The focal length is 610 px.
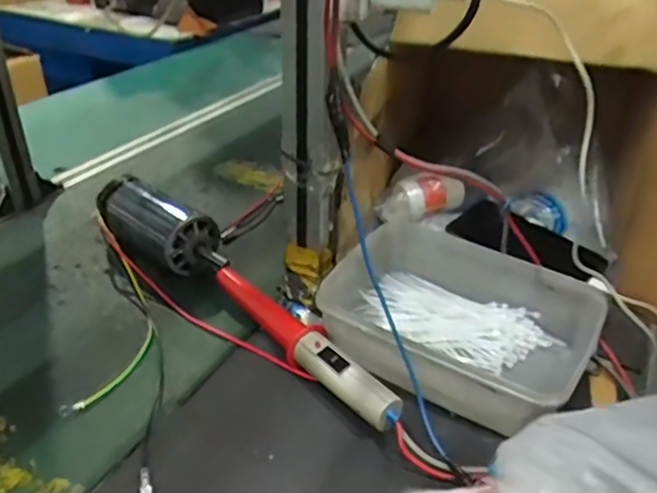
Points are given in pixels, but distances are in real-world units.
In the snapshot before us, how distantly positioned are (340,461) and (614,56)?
48.2 centimetres

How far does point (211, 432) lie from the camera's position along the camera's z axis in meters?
0.487

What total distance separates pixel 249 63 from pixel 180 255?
65.9 centimetres

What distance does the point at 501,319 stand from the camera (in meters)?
0.570

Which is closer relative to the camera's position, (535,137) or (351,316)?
(351,316)

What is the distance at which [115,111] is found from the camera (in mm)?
1107

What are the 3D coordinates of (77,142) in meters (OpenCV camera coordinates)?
(-0.464, -0.193, 1.137)

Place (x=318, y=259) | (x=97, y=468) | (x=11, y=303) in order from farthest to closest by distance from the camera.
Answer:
1. (x=11, y=303)
2. (x=318, y=259)
3. (x=97, y=468)

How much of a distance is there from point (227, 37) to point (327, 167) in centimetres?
104.8

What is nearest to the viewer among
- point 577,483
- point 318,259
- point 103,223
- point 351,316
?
point 577,483

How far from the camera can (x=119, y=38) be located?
144.9 cm

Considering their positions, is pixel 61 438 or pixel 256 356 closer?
pixel 61 438

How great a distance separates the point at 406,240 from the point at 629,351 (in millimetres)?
240

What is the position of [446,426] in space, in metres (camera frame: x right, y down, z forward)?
(0.096, 0.146, 0.500)

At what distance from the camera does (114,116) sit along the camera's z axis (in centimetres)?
111.2

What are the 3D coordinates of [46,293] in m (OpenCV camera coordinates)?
(-0.299, 0.050, 0.650)

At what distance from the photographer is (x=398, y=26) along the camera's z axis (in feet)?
1.907

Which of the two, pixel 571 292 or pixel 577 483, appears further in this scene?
pixel 571 292

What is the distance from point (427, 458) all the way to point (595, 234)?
0.378 m

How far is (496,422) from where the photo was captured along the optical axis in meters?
0.483

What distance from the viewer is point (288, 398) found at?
51.4 centimetres

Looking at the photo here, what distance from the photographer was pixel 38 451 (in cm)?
46.9

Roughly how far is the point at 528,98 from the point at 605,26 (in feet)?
0.383
